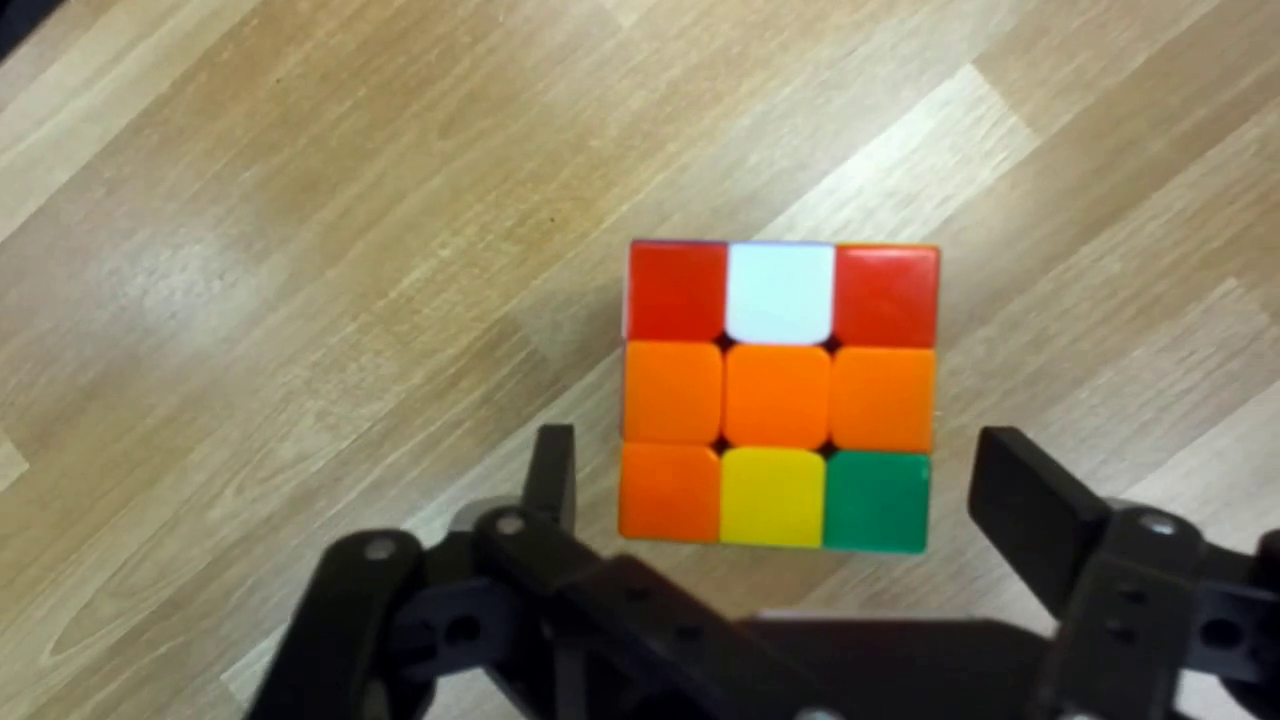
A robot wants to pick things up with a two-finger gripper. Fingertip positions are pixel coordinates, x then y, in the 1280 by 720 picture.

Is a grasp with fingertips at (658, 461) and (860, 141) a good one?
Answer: No

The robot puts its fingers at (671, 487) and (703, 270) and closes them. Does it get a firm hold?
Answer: No

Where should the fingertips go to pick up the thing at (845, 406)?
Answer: [[586, 379], [940, 386]]

